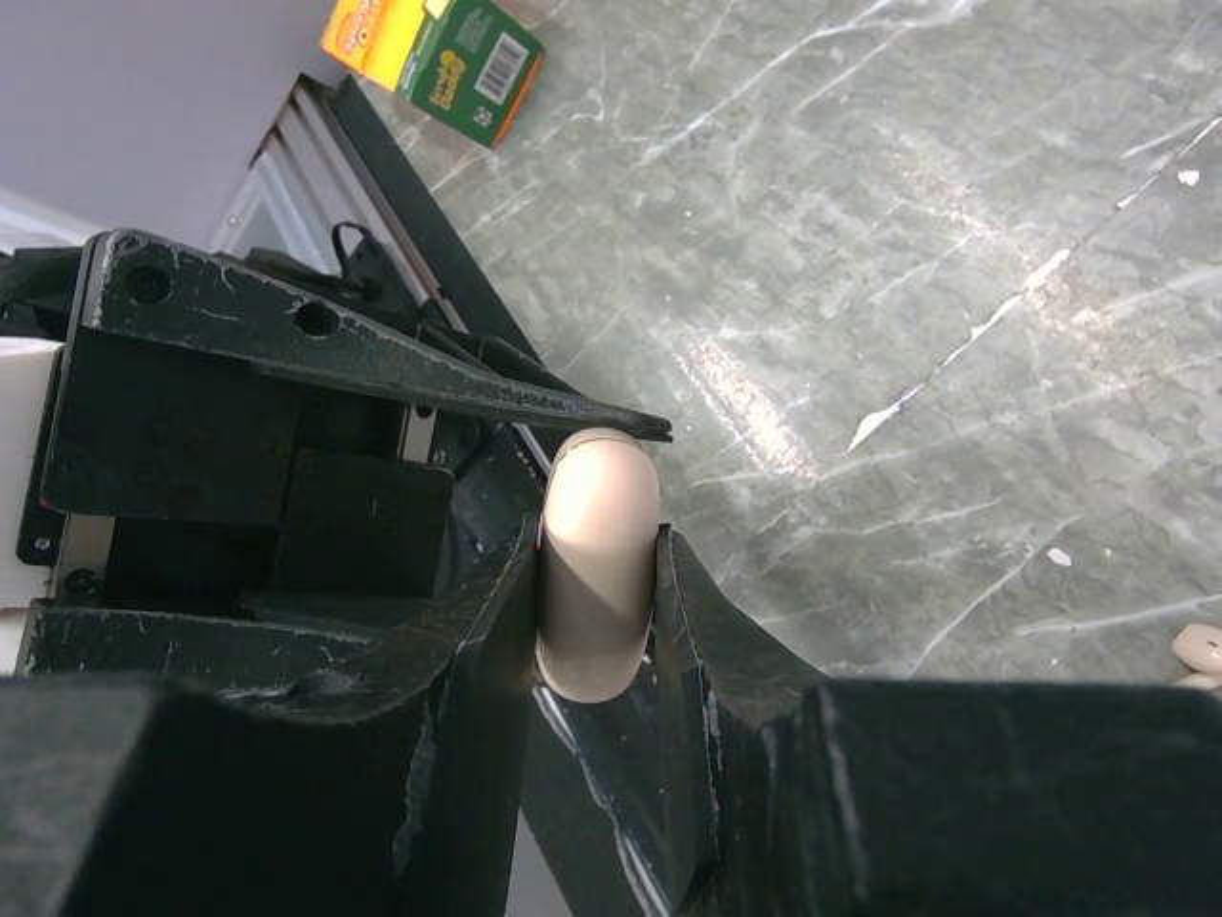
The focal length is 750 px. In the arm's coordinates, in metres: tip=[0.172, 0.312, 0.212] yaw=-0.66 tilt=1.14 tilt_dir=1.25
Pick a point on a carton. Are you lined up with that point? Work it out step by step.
Carton: at (461, 58)
Spot straight below the gripper: (903, 560)
Gap right in the picture: about -0.216 m
Gap up in the picture: about 0.287 m
Picture right, in the arm's axes = (cos(yaw), sin(yaw)) = (cos(-0.66), sin(-0.66)) = (0.790, -0.613)
Picture up, in the arm's axes = (-sin(yaw), cos(yaw)) = (0.613, 0.790)
Move = gap right * picture right + gap up * picture up = -0.216 * (0.790, -0.613) + 0.287 * (0.613, 0.790) = (0.005, 0.359) m
New position = tip + move = (0.172, 0.312) + (0.005, 0.359) = (0.177, 0.671) m
Length of the move = sqrt(0.005^2 + 0.359^2) = 0.359 m
Lined up (within 0.02 m)? 0.359 >= 0.02, so no
